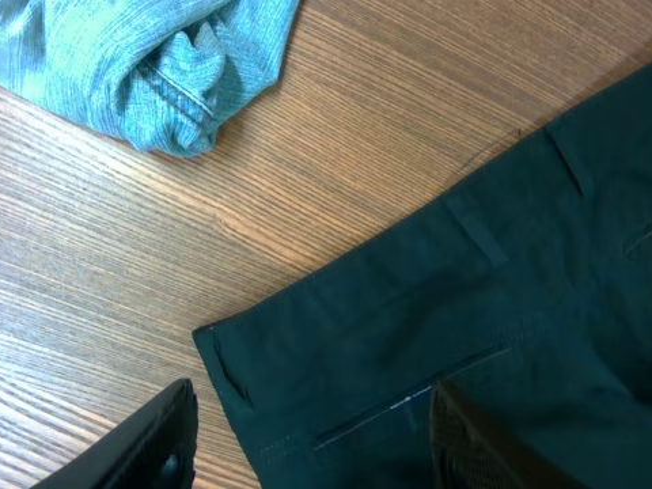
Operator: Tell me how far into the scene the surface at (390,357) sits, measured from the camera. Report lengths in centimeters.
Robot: Looks like 26.2 centimeters.
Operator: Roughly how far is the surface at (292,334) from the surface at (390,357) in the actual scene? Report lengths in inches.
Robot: Somewhere around 2.4 inches.
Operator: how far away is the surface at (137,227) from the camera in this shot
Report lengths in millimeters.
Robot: 234 millimeters from the camera.
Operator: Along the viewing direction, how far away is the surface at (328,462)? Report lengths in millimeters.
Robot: Its depth is about 259 millimeters.
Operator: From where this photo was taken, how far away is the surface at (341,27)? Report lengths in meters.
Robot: I'd say 0.245 meters.
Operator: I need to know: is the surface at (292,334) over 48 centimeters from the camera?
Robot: Nope
